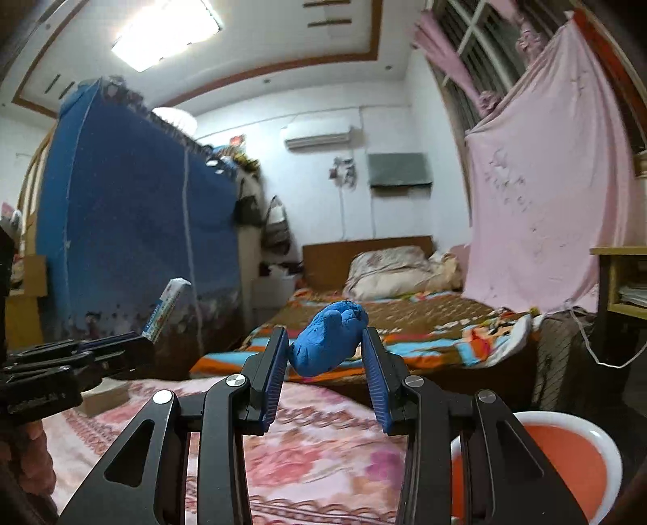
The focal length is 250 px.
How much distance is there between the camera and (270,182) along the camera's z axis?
2.80 metres

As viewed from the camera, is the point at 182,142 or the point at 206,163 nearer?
the point at 182,142

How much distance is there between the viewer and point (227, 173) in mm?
1860

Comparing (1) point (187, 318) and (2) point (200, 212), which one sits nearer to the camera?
(1) point (187, 318)

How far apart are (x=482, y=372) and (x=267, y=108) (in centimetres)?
353.8

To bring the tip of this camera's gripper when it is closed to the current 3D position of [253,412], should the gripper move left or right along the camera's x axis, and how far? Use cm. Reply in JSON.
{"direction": "left", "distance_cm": 2.2}

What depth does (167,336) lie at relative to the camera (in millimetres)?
1022

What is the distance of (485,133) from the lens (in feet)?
4.06

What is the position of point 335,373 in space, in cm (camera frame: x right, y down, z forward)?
(4.3, 29.9, 67.0)

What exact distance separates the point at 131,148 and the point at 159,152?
0.744 feet

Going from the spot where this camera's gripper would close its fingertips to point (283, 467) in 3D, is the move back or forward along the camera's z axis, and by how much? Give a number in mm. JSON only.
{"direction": "forward", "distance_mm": 64}

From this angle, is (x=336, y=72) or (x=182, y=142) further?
(x=336, y=72)

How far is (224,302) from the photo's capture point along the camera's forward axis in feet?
5.53

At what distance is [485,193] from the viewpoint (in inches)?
54.86

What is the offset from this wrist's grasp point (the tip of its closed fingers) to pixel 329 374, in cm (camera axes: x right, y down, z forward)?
(2.4, 26.5, 53.7)

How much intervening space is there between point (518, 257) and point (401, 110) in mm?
2491

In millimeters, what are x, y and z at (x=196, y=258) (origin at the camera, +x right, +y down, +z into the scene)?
(-744, -64, 1361)

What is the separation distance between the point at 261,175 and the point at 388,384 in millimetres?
3073

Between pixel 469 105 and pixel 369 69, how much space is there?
1.77m

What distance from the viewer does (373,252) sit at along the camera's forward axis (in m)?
2.36

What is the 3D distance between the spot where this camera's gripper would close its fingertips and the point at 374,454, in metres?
0.19

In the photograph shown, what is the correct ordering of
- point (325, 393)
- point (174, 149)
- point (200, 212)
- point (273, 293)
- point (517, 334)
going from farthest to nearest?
point (273, 293) → point (200, 212) → point (174, 149) → point (517, 334) → point (325, 393)

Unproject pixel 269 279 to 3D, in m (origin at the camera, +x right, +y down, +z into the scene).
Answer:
(-0.483, 0.094, 2.343)

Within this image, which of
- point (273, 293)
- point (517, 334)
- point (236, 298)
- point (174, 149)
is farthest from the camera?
point (273, 293)

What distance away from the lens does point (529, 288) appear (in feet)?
3.14

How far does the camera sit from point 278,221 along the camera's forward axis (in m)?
2.73

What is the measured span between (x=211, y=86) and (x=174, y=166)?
2.37 meters
